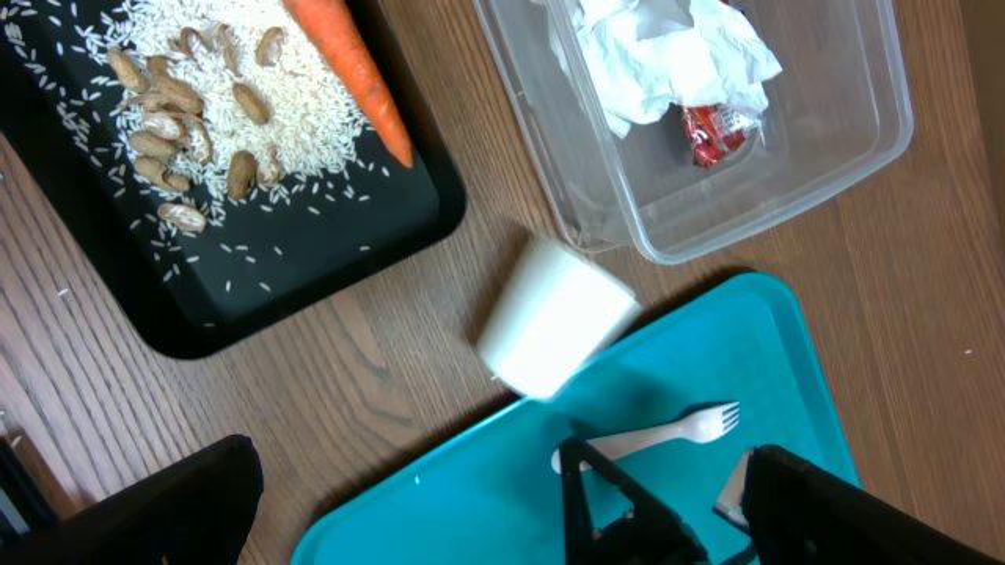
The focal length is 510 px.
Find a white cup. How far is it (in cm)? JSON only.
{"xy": [567, 308], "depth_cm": 30.6}
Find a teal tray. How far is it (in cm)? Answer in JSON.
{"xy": [465, 509], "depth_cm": 35.8}
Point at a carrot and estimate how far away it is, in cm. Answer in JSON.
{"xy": [333, 44], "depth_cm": 27.6}
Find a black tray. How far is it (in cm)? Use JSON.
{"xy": [343, 244], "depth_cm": 31.6}
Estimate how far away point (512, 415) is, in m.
0.358
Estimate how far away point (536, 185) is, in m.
0.346
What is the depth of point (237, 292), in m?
0.304
